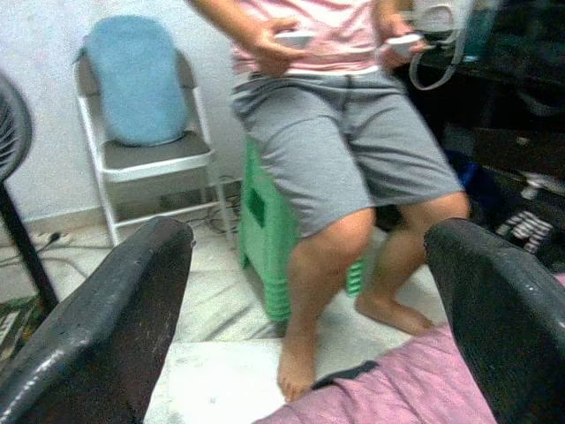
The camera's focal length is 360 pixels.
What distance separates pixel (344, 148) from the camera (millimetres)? Roughly 709 millimetres
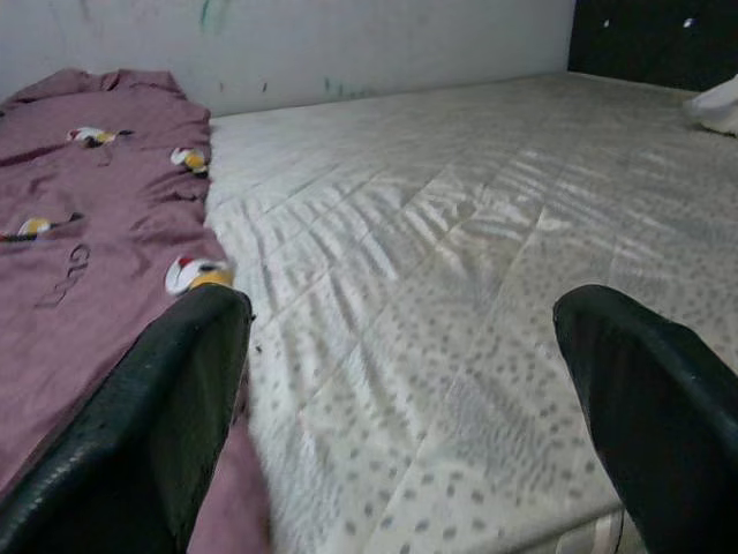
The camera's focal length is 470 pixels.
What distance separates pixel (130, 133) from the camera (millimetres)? Roughly 1056 millimetres
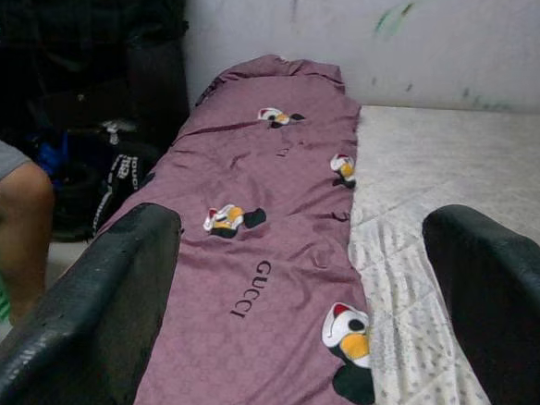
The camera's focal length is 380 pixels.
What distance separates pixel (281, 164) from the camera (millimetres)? Roughly 869 millimetres
